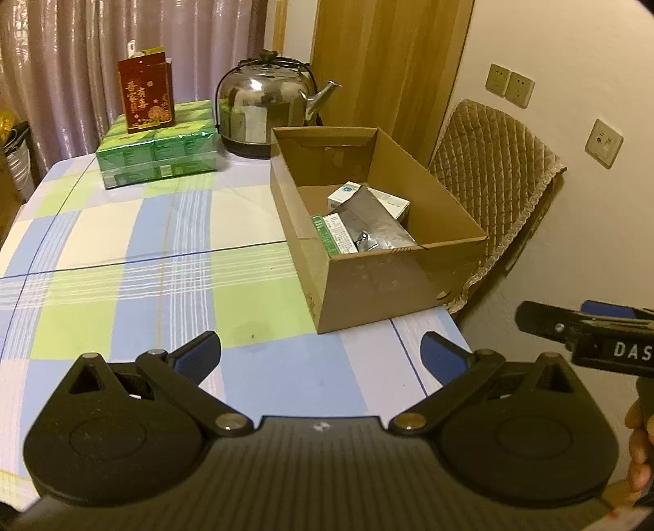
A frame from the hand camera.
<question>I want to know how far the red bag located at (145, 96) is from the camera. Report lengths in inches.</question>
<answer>About 18.5in.</answer>
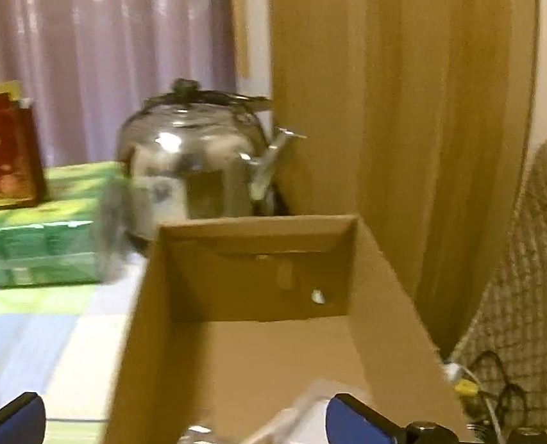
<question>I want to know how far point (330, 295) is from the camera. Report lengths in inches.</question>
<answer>About 21.0in.</answer>
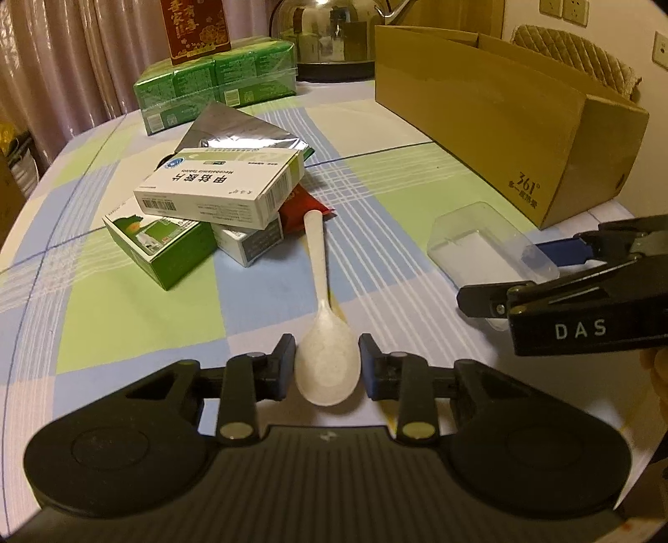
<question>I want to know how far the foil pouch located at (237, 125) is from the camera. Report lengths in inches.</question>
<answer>About 10.6in.</answer>
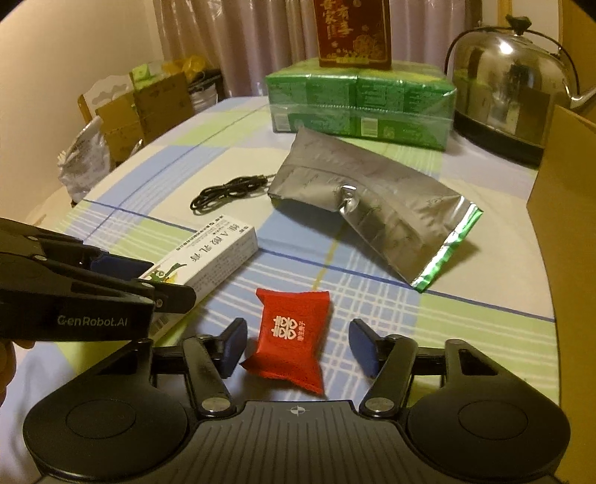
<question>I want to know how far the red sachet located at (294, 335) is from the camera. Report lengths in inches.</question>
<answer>About 5.8in.</answer>
